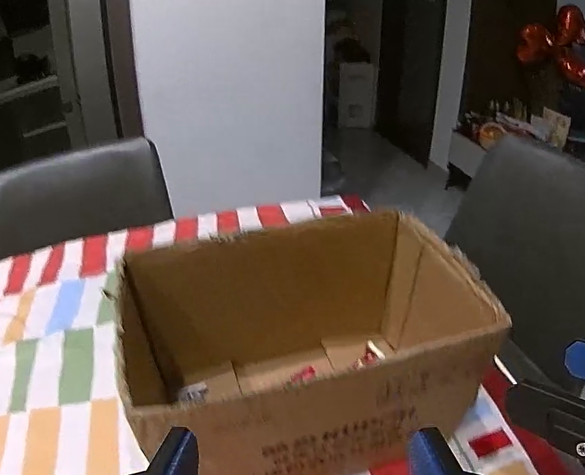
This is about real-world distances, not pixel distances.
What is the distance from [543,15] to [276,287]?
2.716m

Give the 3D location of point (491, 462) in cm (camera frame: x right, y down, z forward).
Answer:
(17.2, 18.4, 29.1)

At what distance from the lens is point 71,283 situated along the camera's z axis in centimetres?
52.1

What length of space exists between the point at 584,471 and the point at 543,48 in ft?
8.302

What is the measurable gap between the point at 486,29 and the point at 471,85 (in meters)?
0.381

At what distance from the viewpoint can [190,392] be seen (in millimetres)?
349

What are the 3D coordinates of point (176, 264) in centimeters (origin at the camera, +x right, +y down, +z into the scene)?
(-8.7, 1.8, 30.7)

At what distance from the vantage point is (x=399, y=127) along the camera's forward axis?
3.228 m

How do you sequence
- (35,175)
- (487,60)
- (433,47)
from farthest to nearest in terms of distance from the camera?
1. (433,47)
2. (487,60)
3. (35,175)

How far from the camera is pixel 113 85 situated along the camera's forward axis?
47.23 inches

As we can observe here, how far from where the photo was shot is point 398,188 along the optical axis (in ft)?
8.332

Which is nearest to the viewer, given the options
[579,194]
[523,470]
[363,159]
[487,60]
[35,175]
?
[523,470]

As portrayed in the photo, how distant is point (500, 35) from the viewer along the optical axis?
6.846 ft

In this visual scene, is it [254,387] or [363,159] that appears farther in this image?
[363,159]

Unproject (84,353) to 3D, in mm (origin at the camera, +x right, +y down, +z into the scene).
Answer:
(-231, 117, 410)

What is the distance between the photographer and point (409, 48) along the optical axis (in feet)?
9.520

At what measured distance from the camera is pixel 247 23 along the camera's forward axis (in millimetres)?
1197

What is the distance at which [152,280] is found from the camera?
30.6 cm

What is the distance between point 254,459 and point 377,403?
0.082 m

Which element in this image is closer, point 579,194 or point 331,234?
point 331,234

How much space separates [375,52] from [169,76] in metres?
2.604

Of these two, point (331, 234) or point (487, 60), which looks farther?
point (487, 60)

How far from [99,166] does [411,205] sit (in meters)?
1.939
